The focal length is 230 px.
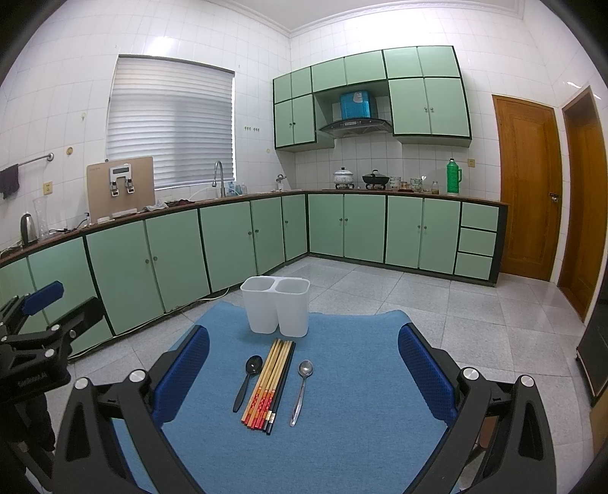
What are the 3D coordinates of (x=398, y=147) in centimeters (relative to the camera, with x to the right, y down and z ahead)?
(109.5, -128.6, 233.8)

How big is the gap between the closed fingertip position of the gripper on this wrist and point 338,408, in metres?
0.285

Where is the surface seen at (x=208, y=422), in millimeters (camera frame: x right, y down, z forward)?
(-152, 263, 283)

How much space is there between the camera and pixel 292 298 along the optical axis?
47.7 centimetres

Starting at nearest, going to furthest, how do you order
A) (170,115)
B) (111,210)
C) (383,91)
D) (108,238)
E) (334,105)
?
(108,238)
(111,210)
(170,115)
(383,91)
(334,105)

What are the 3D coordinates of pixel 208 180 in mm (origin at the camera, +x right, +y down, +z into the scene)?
(-973, -798, 2159)

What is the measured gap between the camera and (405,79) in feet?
5.374

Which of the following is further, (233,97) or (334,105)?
(334,105)

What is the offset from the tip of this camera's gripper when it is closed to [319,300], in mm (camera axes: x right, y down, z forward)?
(119, 283, 1608)

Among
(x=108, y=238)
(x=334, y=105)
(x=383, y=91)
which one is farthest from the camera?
(x=334, y=105)

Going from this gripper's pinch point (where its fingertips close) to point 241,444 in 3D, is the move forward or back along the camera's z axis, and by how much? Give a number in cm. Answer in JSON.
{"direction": "forward", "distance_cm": 12.2}

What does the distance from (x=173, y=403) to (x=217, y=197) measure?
2.429 m

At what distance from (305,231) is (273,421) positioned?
249.0 centimetres

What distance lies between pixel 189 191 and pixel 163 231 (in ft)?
2.626

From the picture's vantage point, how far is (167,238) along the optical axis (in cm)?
140.4

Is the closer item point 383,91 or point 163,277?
point 163,277

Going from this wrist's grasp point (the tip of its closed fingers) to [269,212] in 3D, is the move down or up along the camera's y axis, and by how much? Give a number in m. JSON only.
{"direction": "up", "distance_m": 0.470}

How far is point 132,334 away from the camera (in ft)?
4.091

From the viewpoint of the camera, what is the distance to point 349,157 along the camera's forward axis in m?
2.732

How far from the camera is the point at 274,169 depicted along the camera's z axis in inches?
114.09

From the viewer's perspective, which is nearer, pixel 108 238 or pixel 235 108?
pixel 108 238

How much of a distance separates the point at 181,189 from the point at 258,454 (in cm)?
222.1

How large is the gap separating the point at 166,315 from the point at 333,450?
167.8 centimetres

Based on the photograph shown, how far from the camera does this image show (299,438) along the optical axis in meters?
0.266

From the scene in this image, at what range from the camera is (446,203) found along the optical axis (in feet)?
5.756

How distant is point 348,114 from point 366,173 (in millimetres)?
755

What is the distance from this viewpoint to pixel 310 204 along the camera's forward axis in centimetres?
264.2
